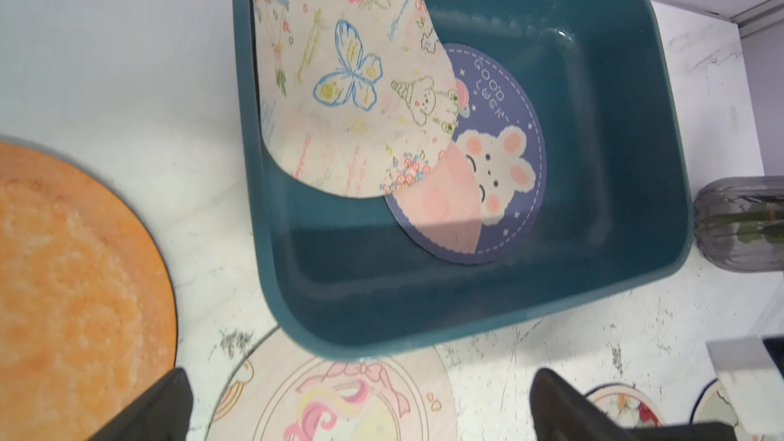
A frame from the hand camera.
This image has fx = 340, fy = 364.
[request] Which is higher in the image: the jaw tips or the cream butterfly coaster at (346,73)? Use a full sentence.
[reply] In the image, the cream butterfly coaster at (346,73) appears higher than the jaw tips.
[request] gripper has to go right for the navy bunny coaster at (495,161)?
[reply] Yes
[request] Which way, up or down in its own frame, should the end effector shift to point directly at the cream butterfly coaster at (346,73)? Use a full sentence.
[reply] For pointing at the cream butterfly coaster at (346,73), the required vertical shift in the end effector's frame is up.
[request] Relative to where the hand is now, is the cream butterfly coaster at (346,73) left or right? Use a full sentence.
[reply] To line up with the cream butterfly coaster at (346,73), the gripper must shift left.
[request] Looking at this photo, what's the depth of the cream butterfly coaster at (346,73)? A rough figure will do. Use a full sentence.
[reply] The distance between the lens and the cream butterfly coaster at (346,73) is 24 centimetres.
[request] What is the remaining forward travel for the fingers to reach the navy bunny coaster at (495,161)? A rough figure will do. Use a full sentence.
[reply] Depth-wise, along the approach, the navy bunny coaster at (495,161) lies in front of the fingers by 21 centimetres.
